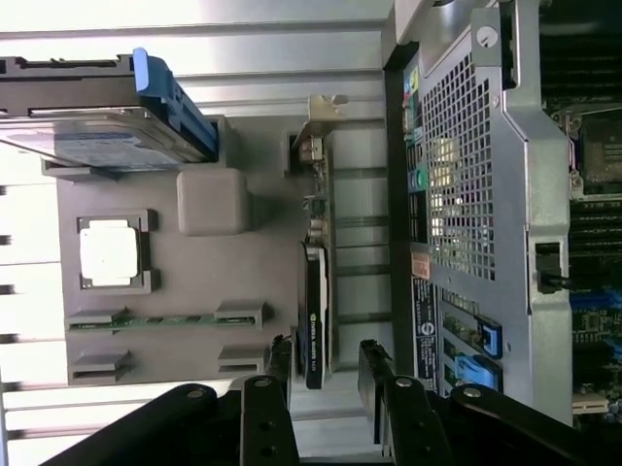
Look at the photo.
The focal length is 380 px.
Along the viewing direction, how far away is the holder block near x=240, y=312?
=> Roughly 284 mm.
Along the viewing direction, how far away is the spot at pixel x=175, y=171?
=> Roughly 299 mm.
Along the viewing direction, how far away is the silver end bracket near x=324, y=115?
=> Roughly 185 mm.
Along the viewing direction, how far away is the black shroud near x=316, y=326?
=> Roughly 233 mm.
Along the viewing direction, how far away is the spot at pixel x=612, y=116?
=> Roughly 295 mm.
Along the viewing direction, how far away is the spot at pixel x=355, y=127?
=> Roughly 311 mm.
